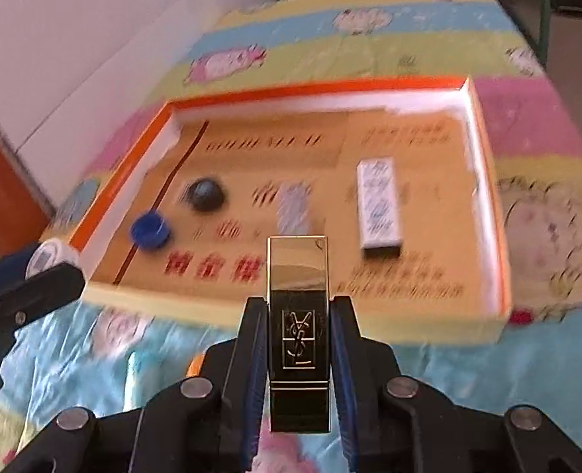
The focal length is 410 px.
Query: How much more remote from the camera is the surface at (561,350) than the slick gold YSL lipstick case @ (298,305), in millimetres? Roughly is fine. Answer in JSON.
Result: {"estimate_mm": 57}
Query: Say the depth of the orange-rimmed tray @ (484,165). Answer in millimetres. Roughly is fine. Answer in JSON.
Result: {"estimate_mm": 247}
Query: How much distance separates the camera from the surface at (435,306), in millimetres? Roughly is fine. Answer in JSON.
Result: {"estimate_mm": 217}
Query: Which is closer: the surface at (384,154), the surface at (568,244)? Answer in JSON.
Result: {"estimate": "surface at (568,244)"}
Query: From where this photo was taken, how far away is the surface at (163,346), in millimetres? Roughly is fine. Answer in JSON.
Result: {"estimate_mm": 244}
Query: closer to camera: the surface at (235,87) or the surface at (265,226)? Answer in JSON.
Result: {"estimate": "surface at (265,226)"}
